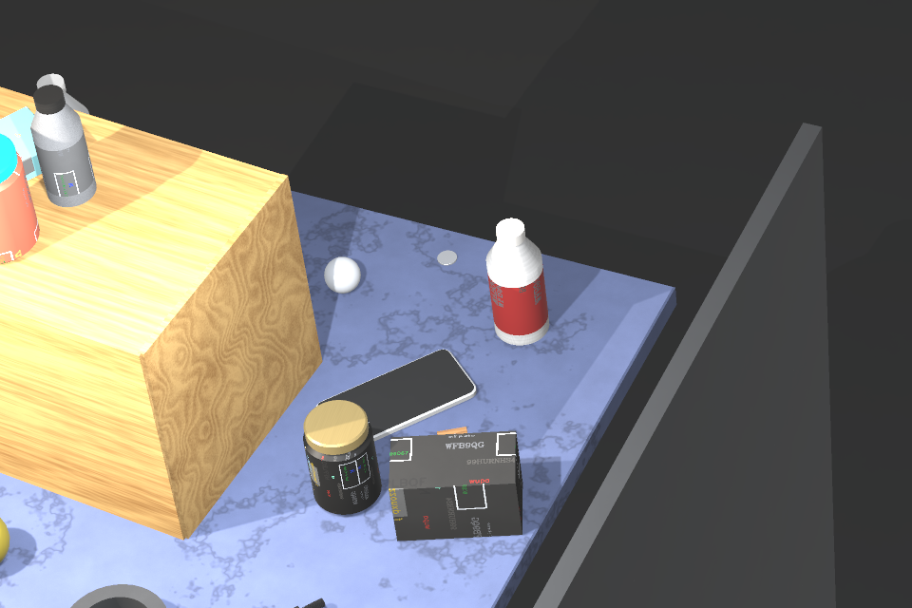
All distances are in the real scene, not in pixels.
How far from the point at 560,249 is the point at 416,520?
1345 mm

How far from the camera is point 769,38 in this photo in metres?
4.881

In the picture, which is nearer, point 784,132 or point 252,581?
point 252,581

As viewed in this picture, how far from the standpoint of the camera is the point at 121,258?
3.272 meters

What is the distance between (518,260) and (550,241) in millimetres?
1189

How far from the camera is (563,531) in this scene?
4245 mm

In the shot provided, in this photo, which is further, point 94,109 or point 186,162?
point 94,109

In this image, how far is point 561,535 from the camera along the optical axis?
4.241 metres

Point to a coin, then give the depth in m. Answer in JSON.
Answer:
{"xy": [446, 257], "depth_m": 3.615}

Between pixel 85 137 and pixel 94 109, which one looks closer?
pixel 85 137

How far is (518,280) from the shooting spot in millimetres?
3445

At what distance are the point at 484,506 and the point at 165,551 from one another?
0.334 metres

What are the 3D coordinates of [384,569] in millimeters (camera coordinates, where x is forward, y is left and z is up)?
(3312, 72, -267)

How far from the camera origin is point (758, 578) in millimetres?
3494

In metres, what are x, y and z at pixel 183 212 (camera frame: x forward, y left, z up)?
(3.311, 0.273, 0.092)

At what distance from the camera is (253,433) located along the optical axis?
3.428 metres

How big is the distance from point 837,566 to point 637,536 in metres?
1.140

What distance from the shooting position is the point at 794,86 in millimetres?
4800
